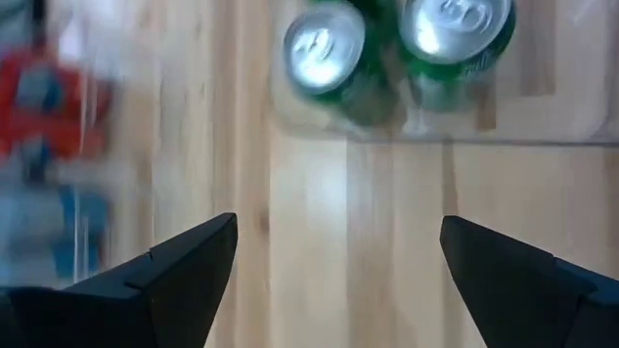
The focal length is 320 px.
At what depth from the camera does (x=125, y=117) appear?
1.408 ft

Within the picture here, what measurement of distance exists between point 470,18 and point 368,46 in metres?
0.057

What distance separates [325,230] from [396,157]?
0.335 ft

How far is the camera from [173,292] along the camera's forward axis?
0.223 ft

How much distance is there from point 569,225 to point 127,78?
518 mm

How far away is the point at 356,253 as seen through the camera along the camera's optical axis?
1.031 feet

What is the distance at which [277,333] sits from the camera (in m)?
0.348

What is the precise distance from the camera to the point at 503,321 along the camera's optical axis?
77 millimetres

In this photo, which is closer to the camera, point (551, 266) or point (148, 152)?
point (551, 266)

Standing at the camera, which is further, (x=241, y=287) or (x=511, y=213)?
(x=241, y=287)

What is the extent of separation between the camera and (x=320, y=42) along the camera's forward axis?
191 mm

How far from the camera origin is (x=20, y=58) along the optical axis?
1.151ft

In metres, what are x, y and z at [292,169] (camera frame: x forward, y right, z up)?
(0.339, -0.018, 0.005)

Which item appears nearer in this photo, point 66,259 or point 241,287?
point 241,287

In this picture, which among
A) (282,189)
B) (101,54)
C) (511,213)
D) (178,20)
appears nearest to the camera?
(511,213)

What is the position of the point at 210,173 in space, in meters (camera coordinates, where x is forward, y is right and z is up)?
(0.378, -0.118, 0.000)

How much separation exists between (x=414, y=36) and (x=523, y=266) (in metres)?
0.142

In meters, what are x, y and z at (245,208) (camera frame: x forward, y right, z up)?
(0.361, -0.072, -0.040)

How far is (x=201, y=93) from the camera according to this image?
38.2cm

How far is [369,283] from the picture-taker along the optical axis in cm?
31.0

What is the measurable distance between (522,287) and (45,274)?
486 millimetres

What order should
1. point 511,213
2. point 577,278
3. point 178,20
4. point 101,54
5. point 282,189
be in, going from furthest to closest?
point 101,54 → point 178,20 → point 282,189 → point 511,213 → point 577,278

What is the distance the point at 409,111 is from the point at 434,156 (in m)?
0.048
